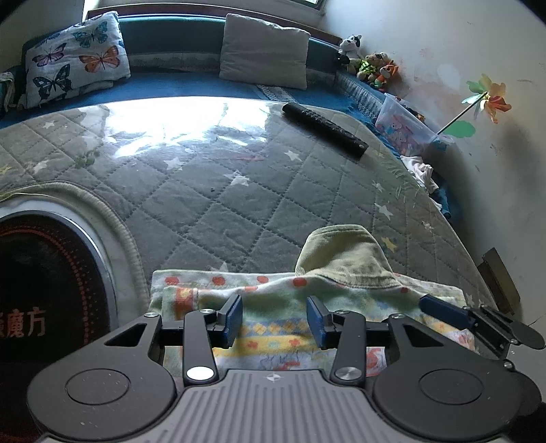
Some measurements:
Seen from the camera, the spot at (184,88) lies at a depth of 110.3 cm.
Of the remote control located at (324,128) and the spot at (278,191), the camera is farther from the remote control located at (324,128).
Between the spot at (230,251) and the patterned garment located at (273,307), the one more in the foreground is the patterned garment located at (273,307).
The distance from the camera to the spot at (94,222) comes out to 18.8 cm.
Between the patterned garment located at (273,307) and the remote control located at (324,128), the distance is 34.0 cm.
